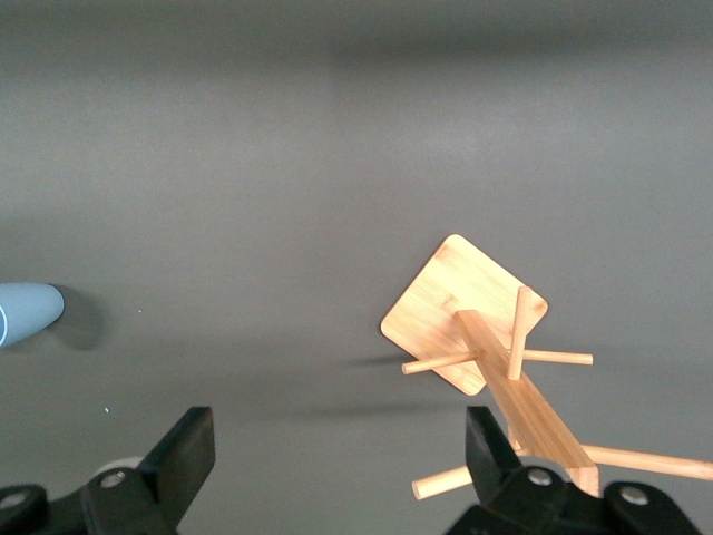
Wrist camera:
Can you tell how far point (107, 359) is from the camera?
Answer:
597 millimeters.
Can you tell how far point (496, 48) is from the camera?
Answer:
514 millimeters.
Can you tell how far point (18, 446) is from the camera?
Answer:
622 millimeters.
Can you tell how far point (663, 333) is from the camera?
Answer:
554 millimeters.
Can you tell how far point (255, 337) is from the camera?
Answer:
581 millimeters.
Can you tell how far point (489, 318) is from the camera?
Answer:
552 millimeters.
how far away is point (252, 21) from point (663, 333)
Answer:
653 millimeters.
